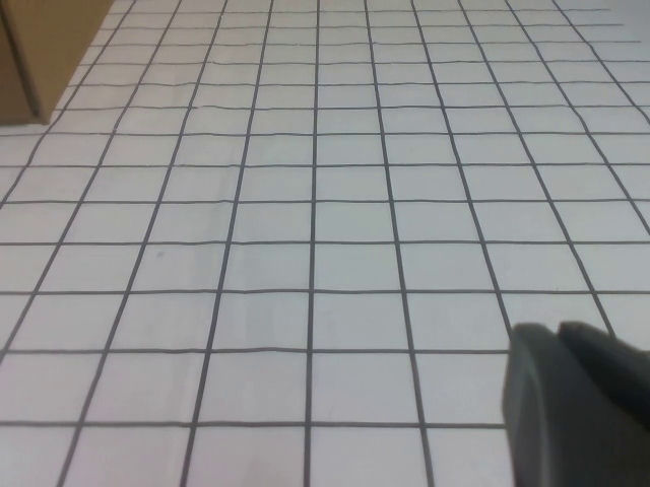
<question>Give the depth of point (126, 36) relative to the camera.</question>
<answer>22.8 in.</answer>
<question>how far past point (521, 435) is point (295, 294), depth-wise</question>
<answer>8.3 in.</answer>
<question>Based on this photo, what's the distance between point (564, 349) and point (18, 375)?</question>
<answer>10.0 in.</answer>
<question>How far from the camera would you say point (564, 349) is?</question>
<answer>4.0 in.</answer>
<question>How far does point (608, 233) sit from point (405, 304)?</question>
<answer>5.2 in.</answer>
<question>What's the depth to point (608, 233)?</question>
<answer>13.8 in.</answer>
<question>What distance separates point (405, 304) from the camera?</question>
<answer>12.2 in.</answer>
<question>Estimate the camera's range to point (18, 375).</question>
<answer>11.0 in.</answer>
